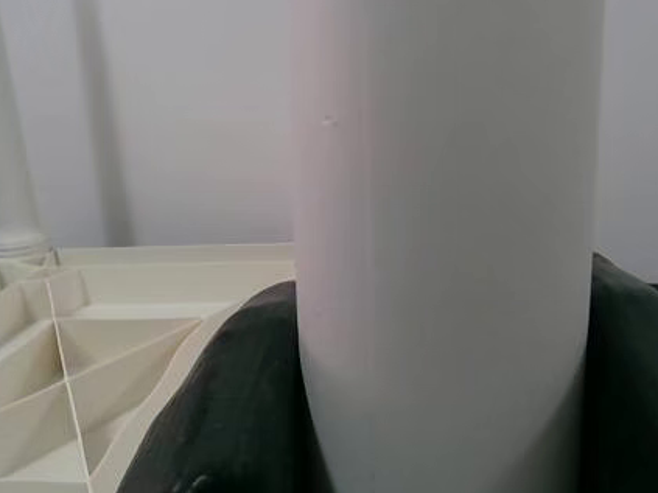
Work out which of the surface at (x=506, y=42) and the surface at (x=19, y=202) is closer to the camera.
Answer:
the surface at (x=506, y=42)
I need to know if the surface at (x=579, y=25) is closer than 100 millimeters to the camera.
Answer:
yep
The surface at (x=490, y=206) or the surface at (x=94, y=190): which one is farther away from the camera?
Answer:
the surface at (x=94, y=190)
